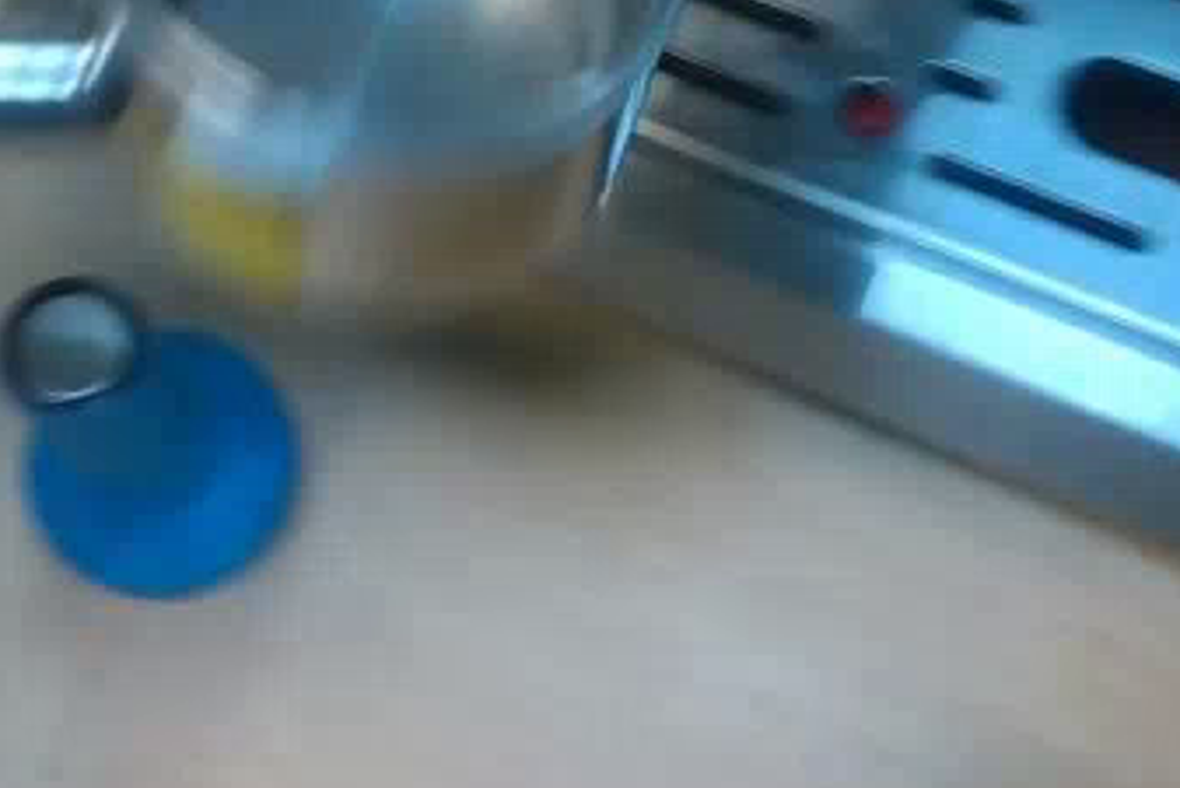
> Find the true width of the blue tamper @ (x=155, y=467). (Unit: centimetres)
approx. 4.8 centimetres
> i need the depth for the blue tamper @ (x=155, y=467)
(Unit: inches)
approx. 14.2 inches
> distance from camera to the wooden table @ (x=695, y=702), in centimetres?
approx. 37.2 centimetres
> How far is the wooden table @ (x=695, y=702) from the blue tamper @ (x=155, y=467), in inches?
approx. 4.0 inches
